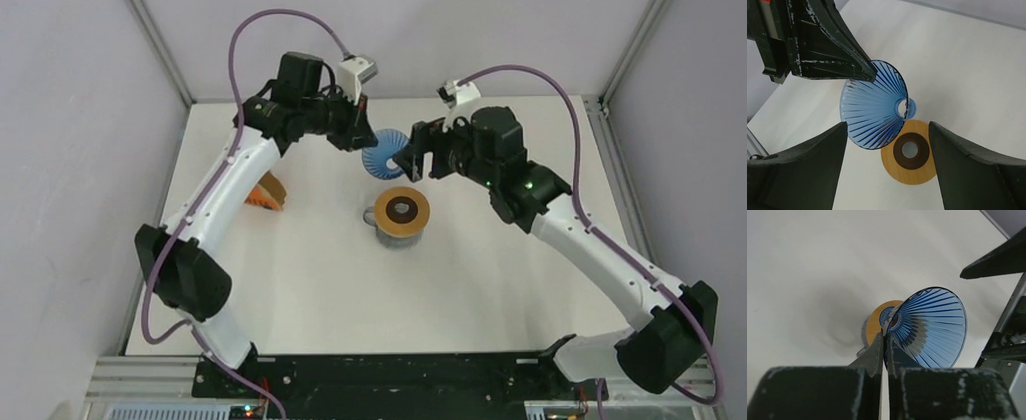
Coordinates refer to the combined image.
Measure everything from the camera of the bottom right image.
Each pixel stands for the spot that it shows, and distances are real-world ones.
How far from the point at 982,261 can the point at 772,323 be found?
39.4 centimetres

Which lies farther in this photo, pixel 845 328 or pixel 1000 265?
pixel 845 328

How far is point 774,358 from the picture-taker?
35.2 cm

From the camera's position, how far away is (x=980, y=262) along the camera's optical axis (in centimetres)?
15.1

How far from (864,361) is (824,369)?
0.05m

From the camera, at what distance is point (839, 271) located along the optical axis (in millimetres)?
410

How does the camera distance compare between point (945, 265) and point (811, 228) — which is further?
point (945, 265)

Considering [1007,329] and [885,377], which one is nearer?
[885,377]

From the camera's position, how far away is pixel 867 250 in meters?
0.44

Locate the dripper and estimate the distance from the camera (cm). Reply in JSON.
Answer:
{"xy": [930, 328], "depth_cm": 18.8}

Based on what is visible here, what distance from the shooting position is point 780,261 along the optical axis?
14.80 inches

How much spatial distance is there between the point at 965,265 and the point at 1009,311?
0.20 meters

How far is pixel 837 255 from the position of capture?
413 millimetres

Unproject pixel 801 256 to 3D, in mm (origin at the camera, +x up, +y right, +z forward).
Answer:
(136, -200, 389)

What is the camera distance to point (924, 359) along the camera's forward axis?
17.6cm

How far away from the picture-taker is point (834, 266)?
1.339 feet

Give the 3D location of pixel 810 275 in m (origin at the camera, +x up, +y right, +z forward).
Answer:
(0.094, -0.178, 0.391)

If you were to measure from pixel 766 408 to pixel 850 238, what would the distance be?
0.46 metres
